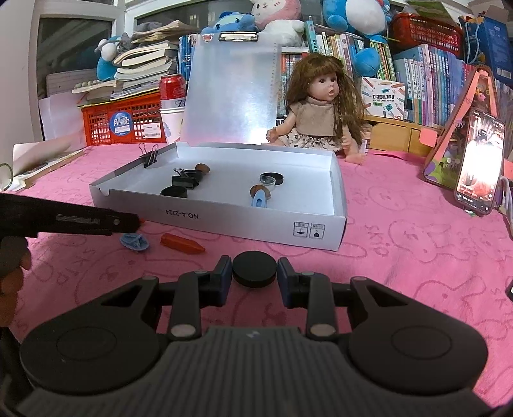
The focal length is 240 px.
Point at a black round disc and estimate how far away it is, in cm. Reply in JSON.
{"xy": [254, 272], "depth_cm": 15.6}
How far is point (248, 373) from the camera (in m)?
0.041
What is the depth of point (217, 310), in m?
0.151
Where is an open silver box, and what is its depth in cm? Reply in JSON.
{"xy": [256, 224], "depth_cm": 21.3}
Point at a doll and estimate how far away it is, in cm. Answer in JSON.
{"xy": [320, 112], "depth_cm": 46.8}
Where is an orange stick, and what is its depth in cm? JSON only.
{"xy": [181, 243], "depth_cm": 20.3}
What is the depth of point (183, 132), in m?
0.540
